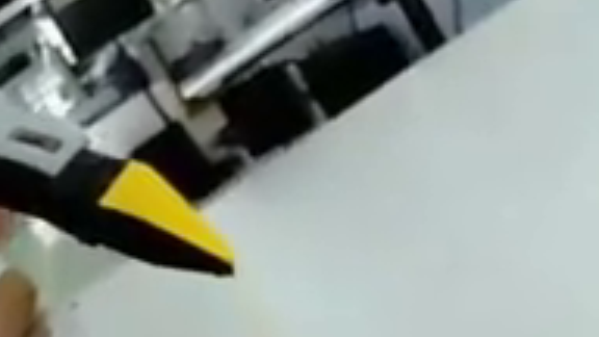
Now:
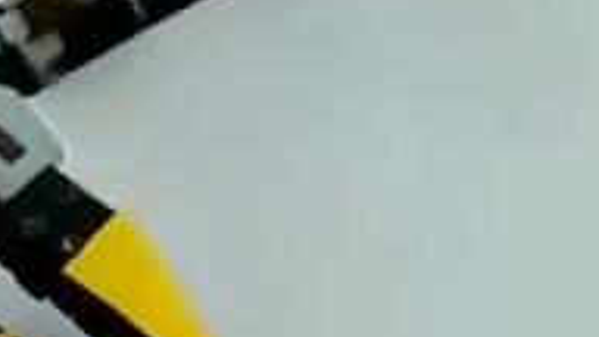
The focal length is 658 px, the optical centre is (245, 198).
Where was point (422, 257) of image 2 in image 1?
out of view
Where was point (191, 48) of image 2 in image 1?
[404, 131]
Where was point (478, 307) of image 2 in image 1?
out of view
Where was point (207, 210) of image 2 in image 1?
[480, 304]
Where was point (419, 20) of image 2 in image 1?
out of view
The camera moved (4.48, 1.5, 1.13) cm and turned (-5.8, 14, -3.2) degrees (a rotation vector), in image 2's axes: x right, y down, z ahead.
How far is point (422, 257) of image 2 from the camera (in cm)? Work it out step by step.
Match in image 1: out of view, so can't triangulate
Estimated depth ~ 18.9 cm
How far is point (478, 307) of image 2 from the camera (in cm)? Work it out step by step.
Match in image 1: out of view, so can't triangulate
Estimated depth ~ 16.2 cm
